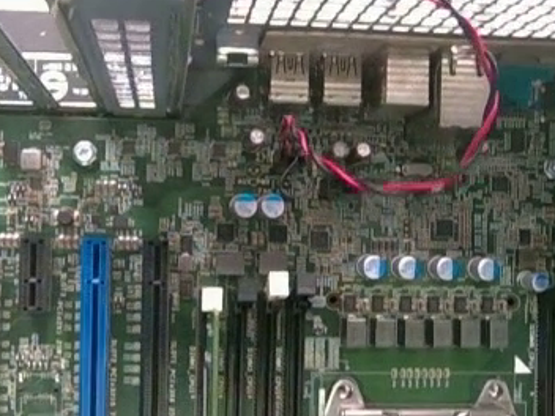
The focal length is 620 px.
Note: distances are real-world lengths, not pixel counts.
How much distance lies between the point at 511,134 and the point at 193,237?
0.409ft

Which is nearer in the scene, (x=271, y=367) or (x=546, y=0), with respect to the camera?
(x=546, y=0)

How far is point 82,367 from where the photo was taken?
0.657 feet

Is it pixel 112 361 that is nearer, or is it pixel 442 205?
pixel 112 361

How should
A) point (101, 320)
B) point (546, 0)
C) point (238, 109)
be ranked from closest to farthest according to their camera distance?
point (546, 0), point (101, 320), point (238, 109)

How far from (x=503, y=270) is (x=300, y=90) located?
0.102 meters

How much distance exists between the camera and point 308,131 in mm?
228

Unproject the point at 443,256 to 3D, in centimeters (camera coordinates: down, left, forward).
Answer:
(1.8, -6.0, 23.2)

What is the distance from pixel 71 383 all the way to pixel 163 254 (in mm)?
56

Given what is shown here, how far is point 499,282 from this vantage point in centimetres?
23.8

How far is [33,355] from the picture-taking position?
0.206 meters

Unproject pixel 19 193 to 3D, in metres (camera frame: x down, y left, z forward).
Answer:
(-0.005, 0.090, 0.209)

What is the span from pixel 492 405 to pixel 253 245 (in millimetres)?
106

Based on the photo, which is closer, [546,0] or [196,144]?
[546,0]

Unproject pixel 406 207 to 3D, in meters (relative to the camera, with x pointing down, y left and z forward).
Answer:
(0.000, -0.046, 0.234)

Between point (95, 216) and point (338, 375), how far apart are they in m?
0.104

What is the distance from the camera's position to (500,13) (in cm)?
18.4

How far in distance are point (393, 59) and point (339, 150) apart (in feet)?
0.112

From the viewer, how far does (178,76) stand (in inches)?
6.67

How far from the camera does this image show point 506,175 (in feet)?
0.794

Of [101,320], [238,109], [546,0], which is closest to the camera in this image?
[546,0]

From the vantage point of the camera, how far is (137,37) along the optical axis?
0.436 ft

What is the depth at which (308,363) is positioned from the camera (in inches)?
8.79
